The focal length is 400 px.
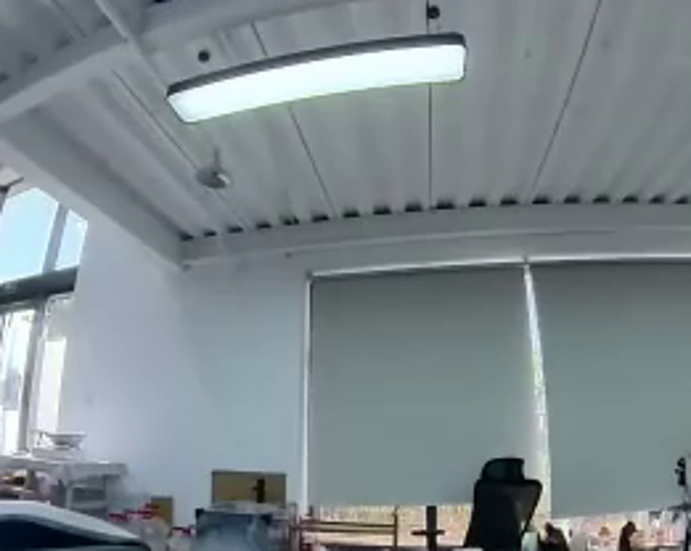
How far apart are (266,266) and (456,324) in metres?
1.520

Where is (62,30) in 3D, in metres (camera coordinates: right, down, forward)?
(-1.177, -1.098, 1.421)

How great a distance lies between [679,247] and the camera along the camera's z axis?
8.640ft

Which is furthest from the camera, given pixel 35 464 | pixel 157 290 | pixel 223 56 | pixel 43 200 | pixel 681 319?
pixel 43 200

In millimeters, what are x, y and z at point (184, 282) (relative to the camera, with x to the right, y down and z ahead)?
(-1338, 27, 3208)

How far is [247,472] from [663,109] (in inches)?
131.21

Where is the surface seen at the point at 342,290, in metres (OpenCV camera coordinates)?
(-0.020, 0.106, 3.016)

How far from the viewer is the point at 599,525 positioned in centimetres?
200.7

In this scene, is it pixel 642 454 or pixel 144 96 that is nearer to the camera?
pixel 144 96

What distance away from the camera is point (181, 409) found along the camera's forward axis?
2774 mm

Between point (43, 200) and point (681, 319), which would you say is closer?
point (681, 319)

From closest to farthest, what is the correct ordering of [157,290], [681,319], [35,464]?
[35,464], [681,319], [157,290]

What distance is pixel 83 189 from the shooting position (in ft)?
7.066

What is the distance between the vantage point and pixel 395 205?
9.268 ft

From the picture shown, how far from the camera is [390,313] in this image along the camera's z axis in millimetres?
2884

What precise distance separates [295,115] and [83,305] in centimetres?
272.5

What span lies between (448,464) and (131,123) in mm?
2816

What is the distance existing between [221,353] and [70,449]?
1.350m

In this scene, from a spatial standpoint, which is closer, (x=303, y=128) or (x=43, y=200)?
(x=303, y=128)

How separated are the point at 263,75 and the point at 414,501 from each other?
2526 mm

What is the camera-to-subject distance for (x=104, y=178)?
2320 millimetres

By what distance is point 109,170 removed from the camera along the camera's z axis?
7.688 ft

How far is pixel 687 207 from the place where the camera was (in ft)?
8.283
